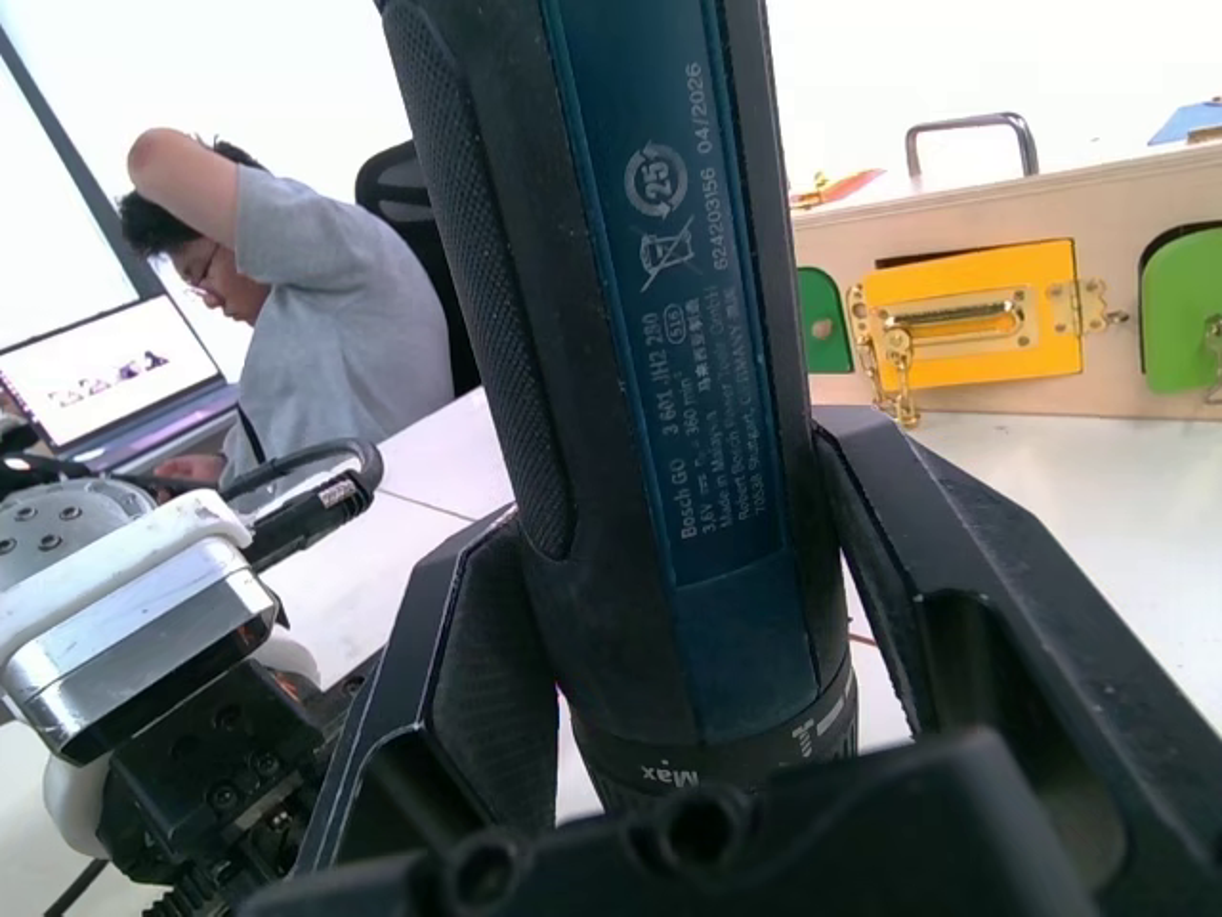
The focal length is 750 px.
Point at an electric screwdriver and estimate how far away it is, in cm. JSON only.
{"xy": [600, 138], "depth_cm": 6.0}
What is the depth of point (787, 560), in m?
0.08
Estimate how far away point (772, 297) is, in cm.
6.8
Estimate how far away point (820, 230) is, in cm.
41.5
